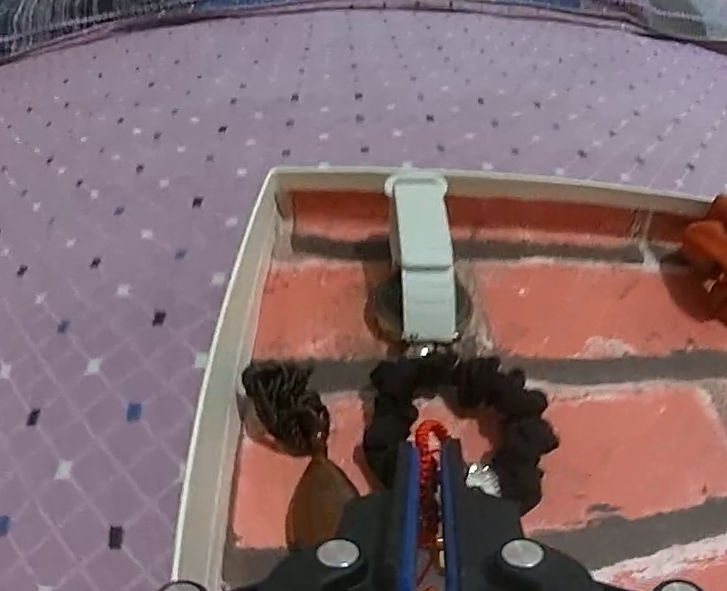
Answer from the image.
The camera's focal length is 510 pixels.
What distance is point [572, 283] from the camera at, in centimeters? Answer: It's roughly 24.0 cm from the lens.
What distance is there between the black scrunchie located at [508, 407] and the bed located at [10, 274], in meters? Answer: Approximately 0.282 m.
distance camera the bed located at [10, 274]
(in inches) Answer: 10.0 in, roughly.
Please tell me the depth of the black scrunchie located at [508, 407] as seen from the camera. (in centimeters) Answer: 16.7 cm or so.
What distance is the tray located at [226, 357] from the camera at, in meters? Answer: Estimated at 0.171 m.
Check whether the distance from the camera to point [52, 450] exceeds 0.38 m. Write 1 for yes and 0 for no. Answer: 0
